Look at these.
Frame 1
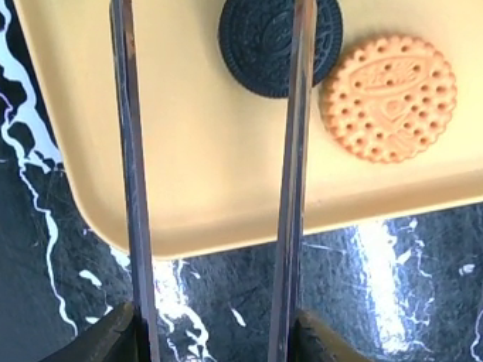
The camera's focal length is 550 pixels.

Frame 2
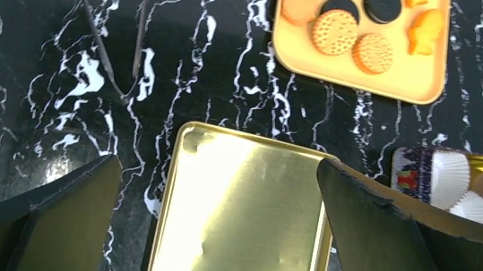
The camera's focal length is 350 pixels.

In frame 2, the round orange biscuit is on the right.
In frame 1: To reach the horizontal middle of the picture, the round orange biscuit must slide left.
